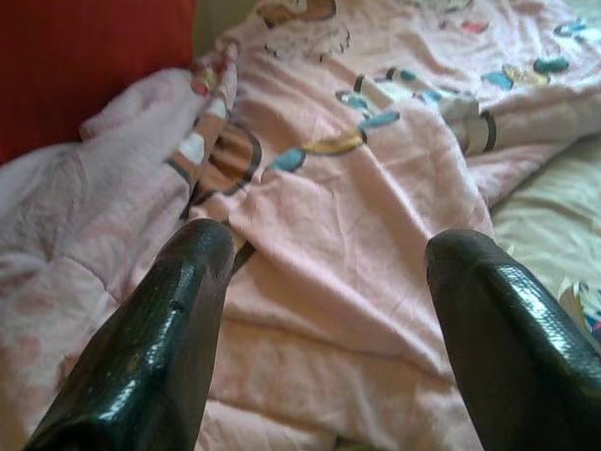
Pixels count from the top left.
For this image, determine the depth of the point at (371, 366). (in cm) 25.8 cm
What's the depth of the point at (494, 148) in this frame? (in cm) 44.9 cm
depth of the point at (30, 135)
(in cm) 40.3 cm
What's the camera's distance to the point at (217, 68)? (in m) 0.610 m
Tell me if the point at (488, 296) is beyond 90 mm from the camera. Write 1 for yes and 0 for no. 0
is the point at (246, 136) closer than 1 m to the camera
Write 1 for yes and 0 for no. 1
